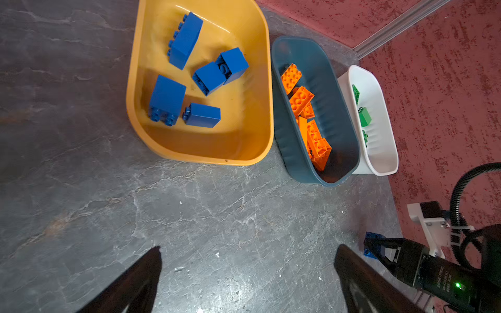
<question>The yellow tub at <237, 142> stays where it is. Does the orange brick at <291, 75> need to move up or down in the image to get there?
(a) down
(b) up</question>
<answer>(a) down</answer>
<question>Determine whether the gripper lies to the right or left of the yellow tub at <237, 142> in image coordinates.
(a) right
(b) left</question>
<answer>(a) right</answer>
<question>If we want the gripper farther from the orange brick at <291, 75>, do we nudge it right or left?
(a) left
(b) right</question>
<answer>(a) left</answer>
